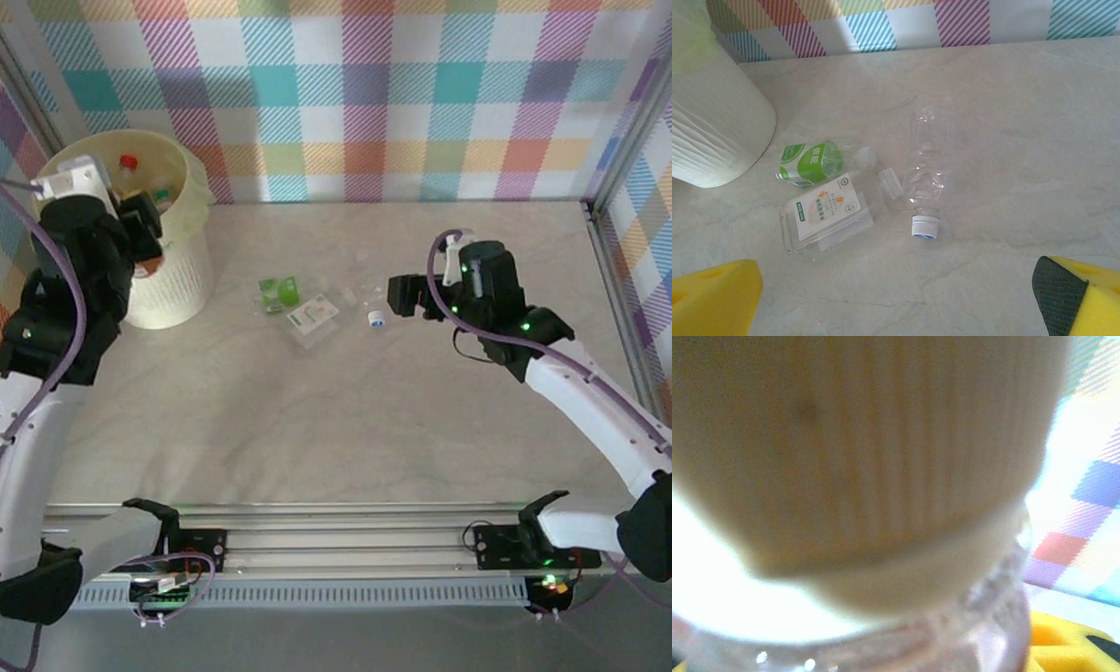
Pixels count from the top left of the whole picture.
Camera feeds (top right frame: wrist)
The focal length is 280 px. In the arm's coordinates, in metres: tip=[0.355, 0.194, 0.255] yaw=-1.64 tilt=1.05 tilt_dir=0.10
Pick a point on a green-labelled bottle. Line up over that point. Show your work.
Green-labelled bottle: pixel (808, 163)
Where the gripper would land: (962, 319)
Offset right in the image ≈ -0.184 m
Offset up in the image ≈ 0.196 m
Image right, in the arm's axes = (cos(yaw), sin(yaw)) = (cos(-1.64), sin(-1.64)) = (-0.069, -0.998)
Image up, in the arm's axes = (-sin(yaw), cos(yaw)) = (0.998, -0.069)
Move = offset right * image right + offset up * image up = -0.184 * (-0.069, -0.998) + 0.196 * (0.998, -0.069) = (0.208, 0.170) m
Target = tip + move = (0.355, 0.194) + (0.208, 0.170) = (0.563, 0.364) m
Distance to move = sqrt(0.208^2 + 0.170^2) = 0.269 m
Lined up before the move (within 0.02 m)? 0.269 >= 0.02, so no
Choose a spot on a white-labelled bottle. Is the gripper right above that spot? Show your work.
White-labelled bottle: pixel (827, 213)
Where the gripper would land: (962, 319)
Offset right in the image ≈ -0.145 m
Offset up in the image ≈ 0.117 m
Image right, in the arm's axes = (cos(yaw), sin(yaw)) = (cos(-1.64), sin(-1.64)) = (-0.069, -0.998)
Image up, in the arm's axes = (-sin(yaw), cos(yaw)) = (0.998, -0.069)
Move = offset right * image right + offset up * image up = -0.145 * (-0.069, -0.998) + 0.117 * (0.998, -0.069) = (0.127, 0.137) m
Target = tip + move = (0.355, 0.194) + (0.127, 0.137) = (0.482, 0.331) m
Distance to move = sqrt(0.127^2 + 0.137^2) = 0.187 m
Lined up (within 0.02 m)? 0.187 >= 0.02, so no
